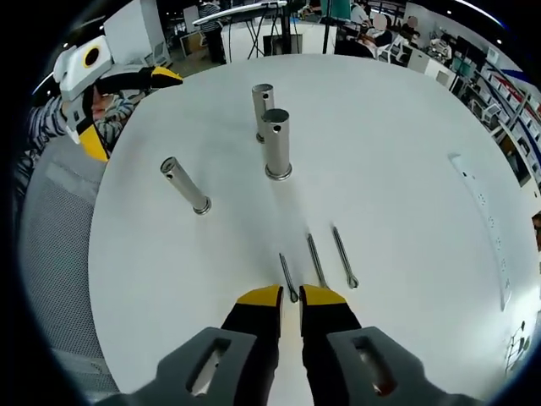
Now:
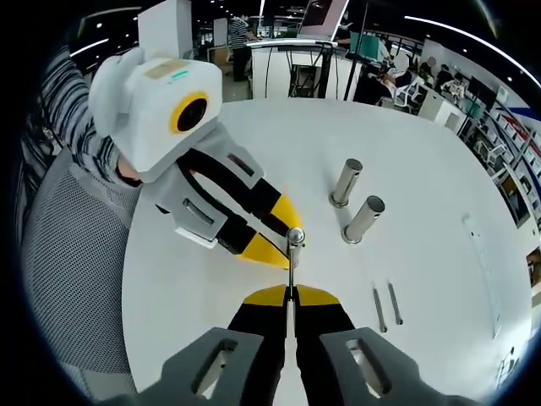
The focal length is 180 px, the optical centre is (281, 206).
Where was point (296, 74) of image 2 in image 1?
[271, 46]
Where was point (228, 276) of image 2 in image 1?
[153, 229]
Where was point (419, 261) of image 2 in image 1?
[385, 200]
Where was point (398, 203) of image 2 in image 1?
[352, 134]
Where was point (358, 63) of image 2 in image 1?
[333, 27]
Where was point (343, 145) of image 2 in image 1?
[287, 88]
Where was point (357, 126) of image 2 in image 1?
[309, 71]
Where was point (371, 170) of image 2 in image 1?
[317, 105]
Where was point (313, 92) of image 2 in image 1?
hidden
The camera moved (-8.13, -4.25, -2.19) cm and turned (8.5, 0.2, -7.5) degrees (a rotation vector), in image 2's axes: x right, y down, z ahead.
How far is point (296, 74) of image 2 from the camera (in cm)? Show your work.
In image 1: (271, 46)
Lens distortion: too large to triangulate
Depth ≈ 185.9 cm
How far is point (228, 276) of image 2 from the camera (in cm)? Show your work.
In image 1: (153, 229)
Lens distortion: too large to triangulate
Depth ≈ 16.5 cm
